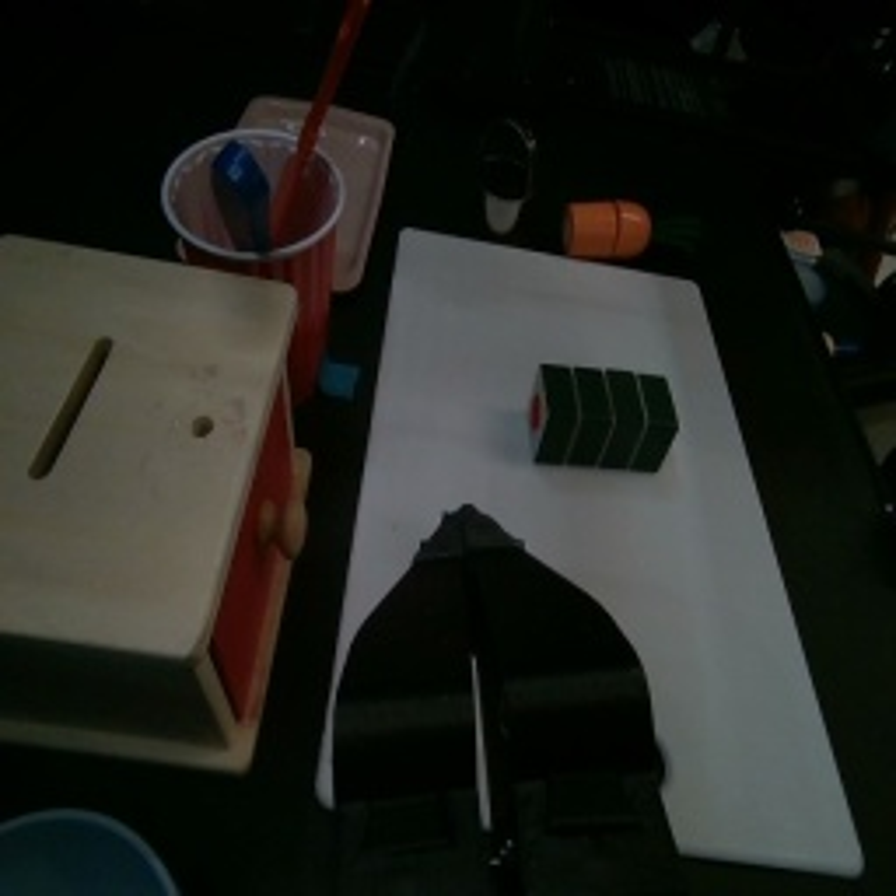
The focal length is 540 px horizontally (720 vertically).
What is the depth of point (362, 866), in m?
0.061
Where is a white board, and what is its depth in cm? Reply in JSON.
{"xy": [491, 316], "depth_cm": 44.7}
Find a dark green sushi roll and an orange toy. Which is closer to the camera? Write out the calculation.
Dark green sushi roll: pixel (603, 414), depth ≈ 34.5 cm
Orange toy: pixel (614, 229), depth ≈ 49.2 cm
Comparison: 34.5 < 49.2
Closer: dark green sushi roll
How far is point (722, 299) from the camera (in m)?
0.501
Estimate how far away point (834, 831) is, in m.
0.271
